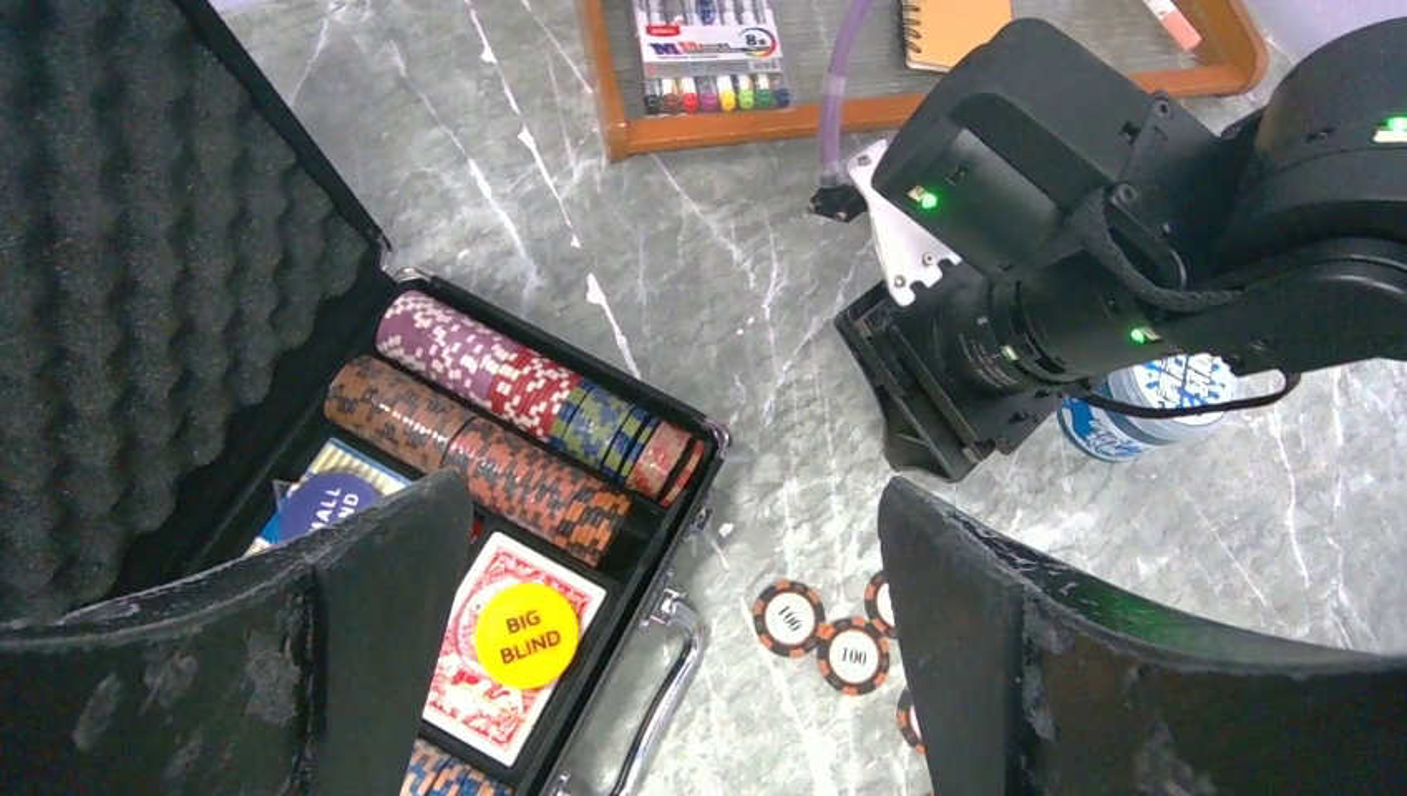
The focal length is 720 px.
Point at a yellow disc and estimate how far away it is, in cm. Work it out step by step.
Pixel: (530, 629)
Endpoints: (526, 584), (526, 689)
Apparent span = 689 - 584 = 105 px
Physical span ≈ 4.8 cm
Depth = focal length * physical span / apparent span = 720 * 4.8 / 105 = 32.9 cm
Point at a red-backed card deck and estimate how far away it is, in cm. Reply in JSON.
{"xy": [481, 712], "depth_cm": 33.4}
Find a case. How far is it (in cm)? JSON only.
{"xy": [208, 277], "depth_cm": 30.7}
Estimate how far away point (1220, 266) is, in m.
0.20
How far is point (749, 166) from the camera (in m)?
0.48
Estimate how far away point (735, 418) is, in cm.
42.4
